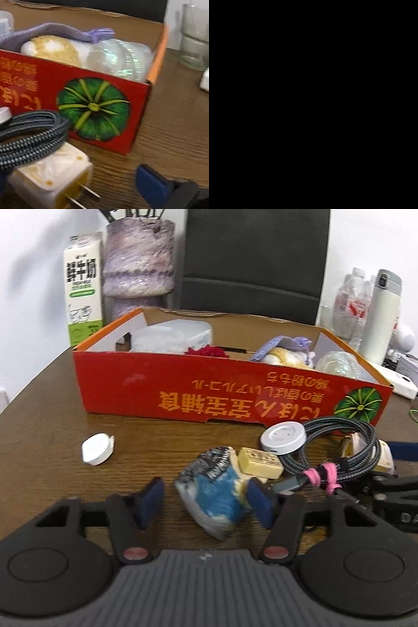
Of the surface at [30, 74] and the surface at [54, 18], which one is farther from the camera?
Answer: The surface at [54, 18].
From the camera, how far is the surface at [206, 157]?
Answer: About 21.6 centimeters.
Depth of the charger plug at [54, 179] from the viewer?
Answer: About 13.0 centimeters.
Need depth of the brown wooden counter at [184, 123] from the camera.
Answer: About 26.0 centimeters.
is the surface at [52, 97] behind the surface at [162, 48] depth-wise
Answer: Nope.
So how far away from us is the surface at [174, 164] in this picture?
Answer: About 20.2 centimeters.
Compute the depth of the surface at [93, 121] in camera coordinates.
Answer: About 19.0 centimeters.
